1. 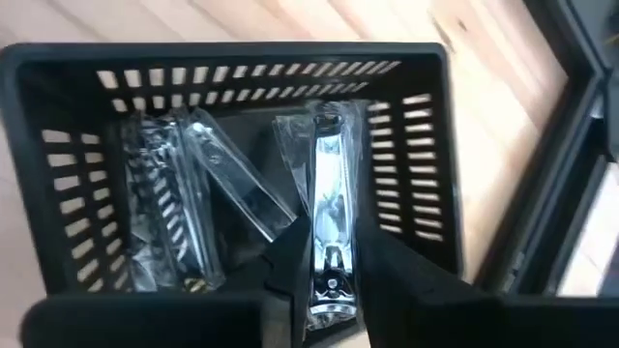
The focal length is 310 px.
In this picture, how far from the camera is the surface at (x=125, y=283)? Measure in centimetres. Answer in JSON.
{"answer_cm": 12.9}

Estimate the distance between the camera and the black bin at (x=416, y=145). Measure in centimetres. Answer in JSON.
{"answer_cm": 15.9}

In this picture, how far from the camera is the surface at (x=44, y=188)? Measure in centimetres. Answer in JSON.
{"answer_cm": 8.4}

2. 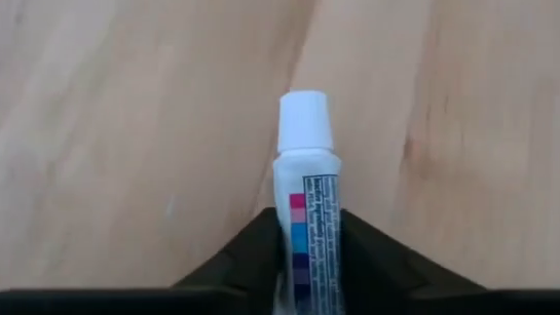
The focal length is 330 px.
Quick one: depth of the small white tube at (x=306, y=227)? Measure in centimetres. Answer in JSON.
{"answer_cm": 8.5}

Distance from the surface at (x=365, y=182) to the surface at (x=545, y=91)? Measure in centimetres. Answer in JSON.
{"answer_cm": 8.1}

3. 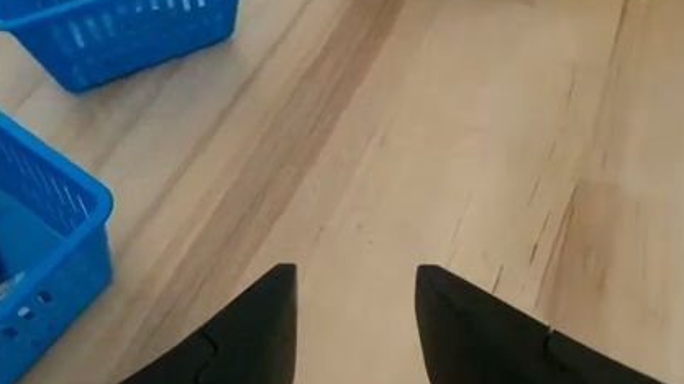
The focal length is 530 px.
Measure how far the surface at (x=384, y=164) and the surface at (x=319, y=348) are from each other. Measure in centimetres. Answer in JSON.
{"answer_cm": 8.9}

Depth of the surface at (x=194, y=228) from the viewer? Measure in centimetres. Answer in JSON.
{"answer_cm": 22.0}

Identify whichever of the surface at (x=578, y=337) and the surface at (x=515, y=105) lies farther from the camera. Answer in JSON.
{"answer": "surface at (x=515, y=105)"}

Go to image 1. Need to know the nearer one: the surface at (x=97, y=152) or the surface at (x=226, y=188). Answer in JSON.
{"answer": "surface at (x=97, y=152)"}

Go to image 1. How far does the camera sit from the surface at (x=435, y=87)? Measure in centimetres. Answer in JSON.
{"answer_cm": 14.4}

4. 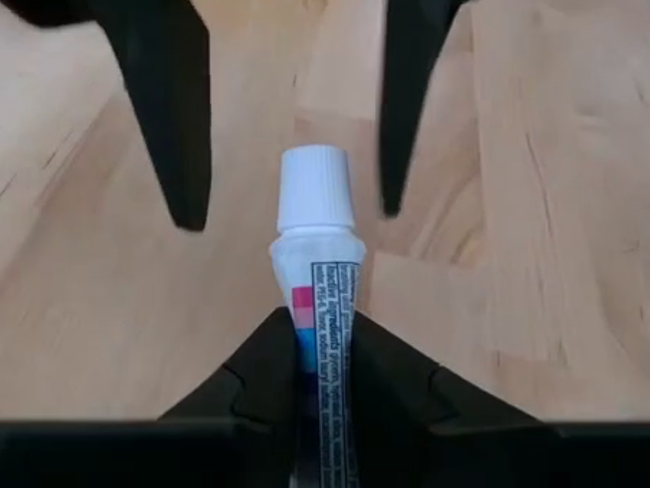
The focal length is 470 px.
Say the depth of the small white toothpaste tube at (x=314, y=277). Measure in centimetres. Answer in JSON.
{"answer_cm": 9.3}

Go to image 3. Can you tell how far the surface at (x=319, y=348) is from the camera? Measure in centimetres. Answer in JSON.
{"answer_cm": 19.8}

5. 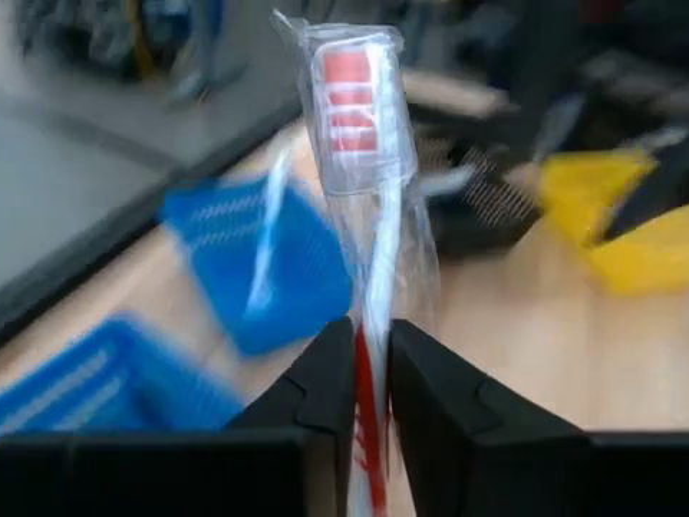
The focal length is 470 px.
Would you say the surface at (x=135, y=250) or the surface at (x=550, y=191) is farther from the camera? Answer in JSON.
{"answer": "surface at (x=550, y=191)"}

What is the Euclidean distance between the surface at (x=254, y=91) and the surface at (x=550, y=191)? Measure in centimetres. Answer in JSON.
{"answer_cm": 273.8}

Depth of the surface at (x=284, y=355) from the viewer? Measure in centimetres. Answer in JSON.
{"answer_cm": 33.9}

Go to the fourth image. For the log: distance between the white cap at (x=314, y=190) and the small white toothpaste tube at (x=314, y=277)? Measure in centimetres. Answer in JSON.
{"answer_cm": 2.0}

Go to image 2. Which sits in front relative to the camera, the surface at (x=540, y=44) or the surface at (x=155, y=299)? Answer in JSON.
{"answer": "surface at (x=155, y=299)"}

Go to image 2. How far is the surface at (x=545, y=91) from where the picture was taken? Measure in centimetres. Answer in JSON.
{"answer_cm": 12.8}

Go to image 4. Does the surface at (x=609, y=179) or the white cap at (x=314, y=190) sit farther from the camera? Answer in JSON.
{"answer": "surface at (x=609, y=179)"}

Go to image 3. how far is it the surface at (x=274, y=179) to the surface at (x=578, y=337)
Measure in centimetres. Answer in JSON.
{"answer_cm": 13.8}

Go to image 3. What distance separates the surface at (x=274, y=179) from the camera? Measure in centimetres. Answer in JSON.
{"answer_cm": 23.5}

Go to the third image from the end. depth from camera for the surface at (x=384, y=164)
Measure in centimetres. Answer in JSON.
{"answer_cm": 24.3}

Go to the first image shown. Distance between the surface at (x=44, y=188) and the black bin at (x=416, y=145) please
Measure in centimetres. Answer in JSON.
{"answer_cm": 14.8}

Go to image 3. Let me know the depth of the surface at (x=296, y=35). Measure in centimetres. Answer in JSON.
{"answer_cm": 28.3}

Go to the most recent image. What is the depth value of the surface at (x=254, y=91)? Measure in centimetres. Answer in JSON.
{"answer_cm": 291.1}

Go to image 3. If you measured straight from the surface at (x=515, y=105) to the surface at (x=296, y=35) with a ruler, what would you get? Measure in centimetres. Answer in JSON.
{"answer_cm": 11.8}

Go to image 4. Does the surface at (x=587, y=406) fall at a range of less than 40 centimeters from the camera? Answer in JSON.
{"answer": true}

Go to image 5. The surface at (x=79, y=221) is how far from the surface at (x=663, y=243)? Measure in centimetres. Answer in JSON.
{"answer_cm": 192.9}

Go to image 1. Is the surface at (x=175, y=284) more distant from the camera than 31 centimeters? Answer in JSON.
{"answer": false}

